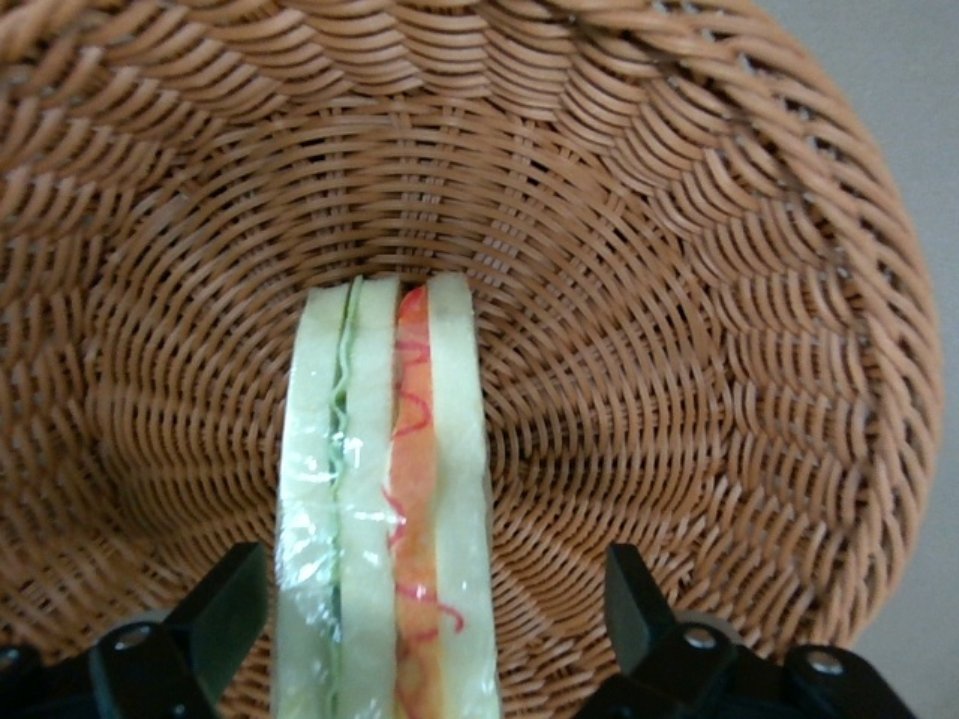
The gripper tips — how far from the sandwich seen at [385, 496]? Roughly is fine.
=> 4 cm
